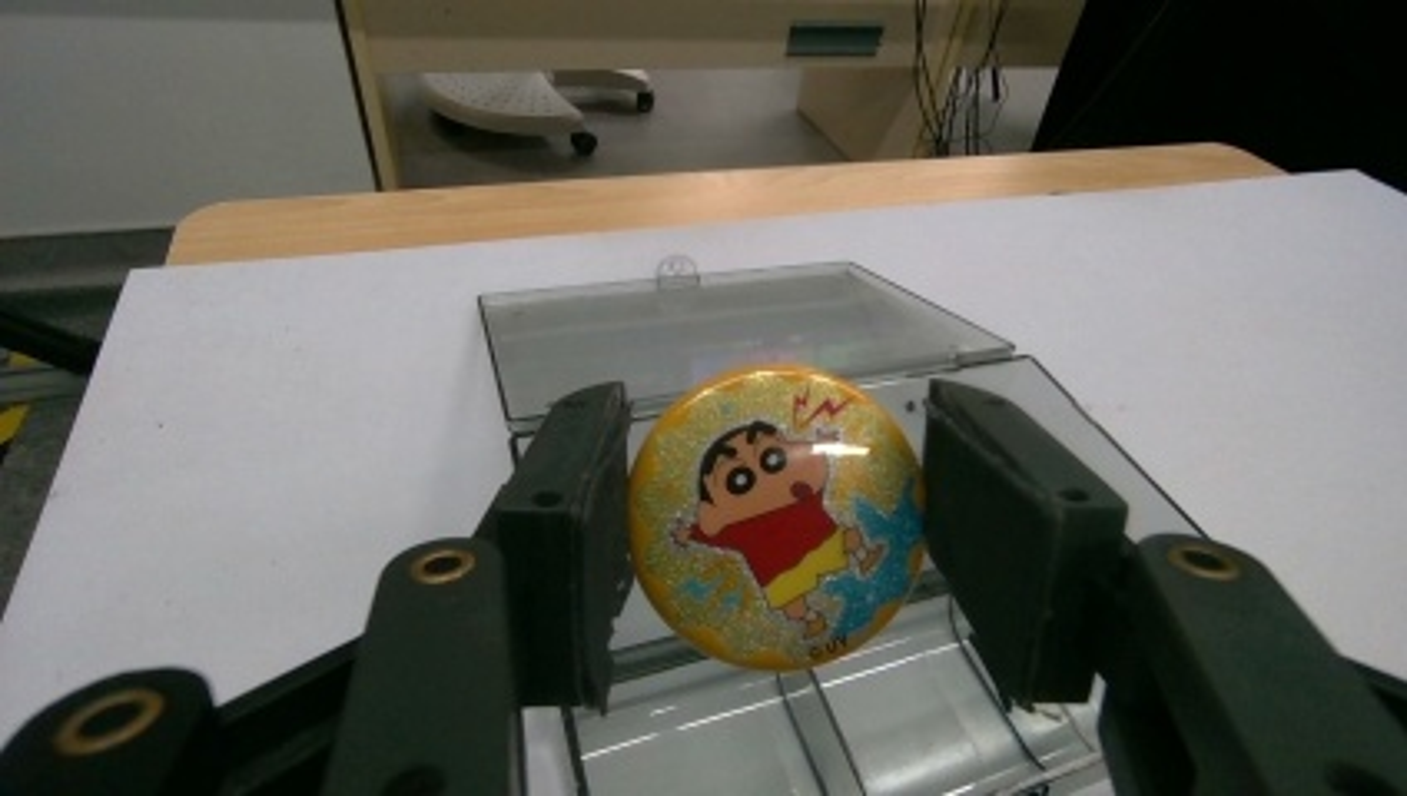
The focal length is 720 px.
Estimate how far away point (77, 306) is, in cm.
128.0
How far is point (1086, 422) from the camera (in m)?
0.234
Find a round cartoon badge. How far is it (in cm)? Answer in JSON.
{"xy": [774, 475], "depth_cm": 9.1}
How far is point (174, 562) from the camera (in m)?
0.213
